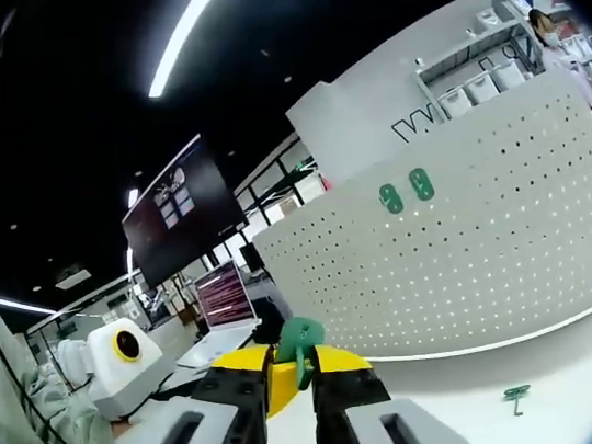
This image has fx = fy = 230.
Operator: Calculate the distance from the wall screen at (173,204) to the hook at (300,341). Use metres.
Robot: 0.76 m
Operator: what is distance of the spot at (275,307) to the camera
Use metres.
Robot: 2.56 m
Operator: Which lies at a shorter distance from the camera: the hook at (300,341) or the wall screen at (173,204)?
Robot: The hook
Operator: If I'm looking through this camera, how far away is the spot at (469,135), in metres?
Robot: 0.21 m
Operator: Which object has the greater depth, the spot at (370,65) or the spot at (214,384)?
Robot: The spot at (370,65)
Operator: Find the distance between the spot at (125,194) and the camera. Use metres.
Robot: 2.61 m
